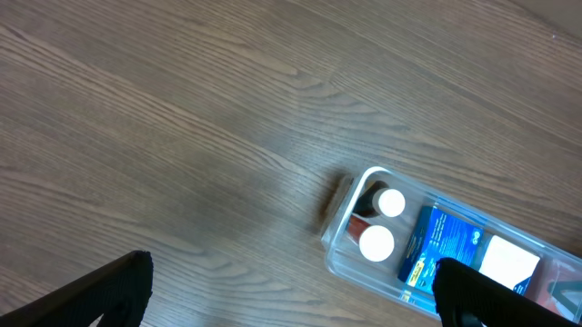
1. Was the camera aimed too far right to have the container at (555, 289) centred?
no
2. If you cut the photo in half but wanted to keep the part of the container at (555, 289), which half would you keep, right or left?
right
